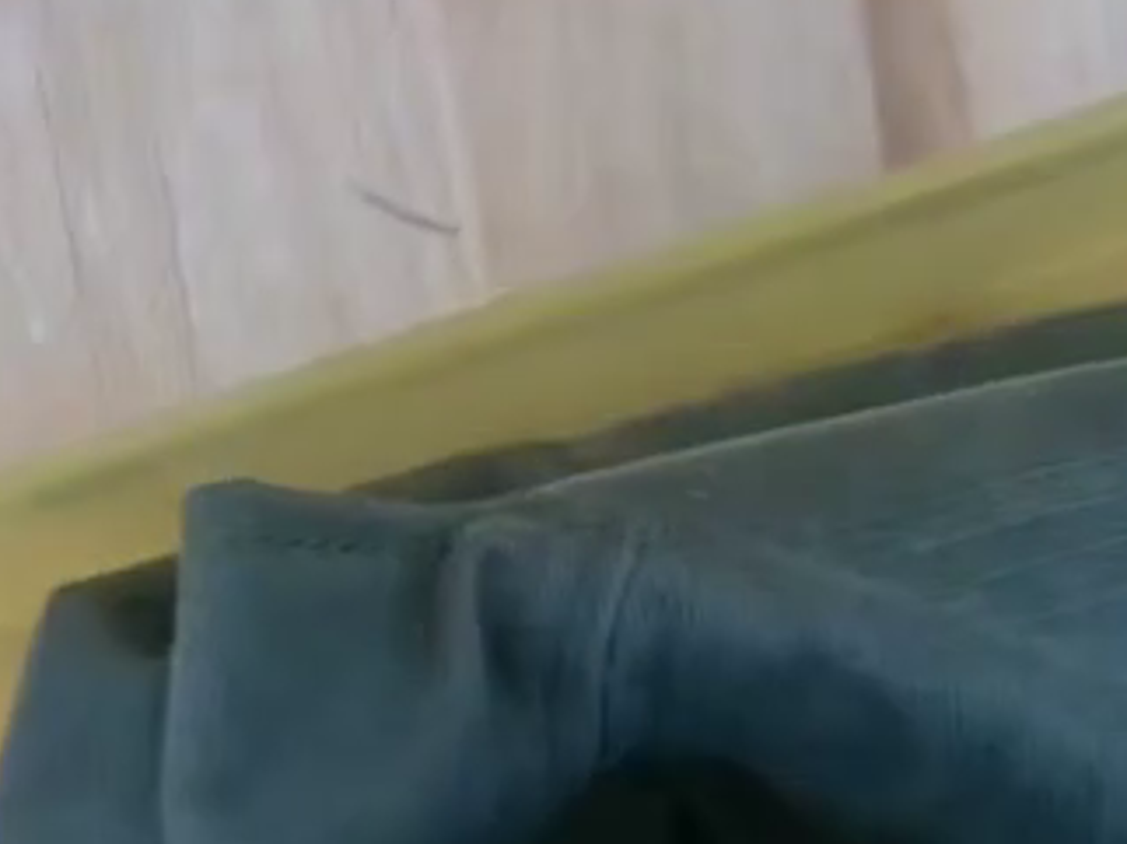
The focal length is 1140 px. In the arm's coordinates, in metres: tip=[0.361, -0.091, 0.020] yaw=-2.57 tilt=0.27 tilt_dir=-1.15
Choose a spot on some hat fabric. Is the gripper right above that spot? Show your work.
Hat fabric: pixel (887, 653)
Where the gripper would land: (619, 732)
Error right in the image ≈ 0.020 m
Error up in the image ≈ 0.014 m
Image right, in the arm's axes = (cos(yaw), sin(yaw)) = (cos(-2.57), sin(-2.57)) = (-0.841, -0.541)
Image up, in the arm's axes = (-sin(yaw), cos(yaw)) = (0.541, -0.841)
Move = error right · image right + error up · image up = 0.020 · (-0.841, -0.541) + 0.014 · (0.541, -0.841) = (-0.009, -0.023) m
Target = tip + move = (0.361, -0.091) + (-0.009, -0.023) = (0.352, -0.114) m
Distance to move = √((-0.009)² + (-0.023)²) = 0.025 m
Lined up (within 0.02 m)? 0.025 ≥ 0.02, so no
